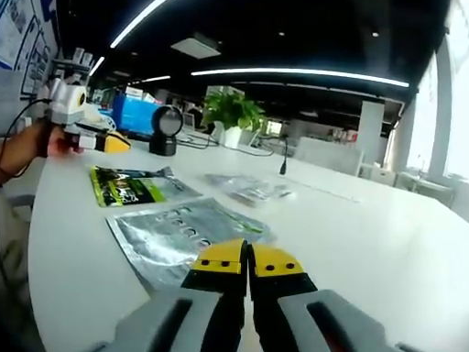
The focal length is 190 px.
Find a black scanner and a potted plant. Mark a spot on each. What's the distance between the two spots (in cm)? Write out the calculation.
Black scanner: pixel (168, 132), depth ≈ 48.8 cm
Potted plant: pixel (234, 115), depth ≈ 100.1 cm
Difference in the image plane ≈ 18.3 cm
Depth difference = 100.1 − 48.8 = 51.3 cm
Distance = √(difference in the image plane² + depth difference²) = √(18.3² + 51.3²) = 54.5 cm
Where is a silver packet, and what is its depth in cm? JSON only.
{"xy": [175, 230], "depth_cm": 16.8}
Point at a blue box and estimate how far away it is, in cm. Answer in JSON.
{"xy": [139, 115], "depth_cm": 72.4}
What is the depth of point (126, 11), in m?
2.48
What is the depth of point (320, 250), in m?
0.18
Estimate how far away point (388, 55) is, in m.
2.52
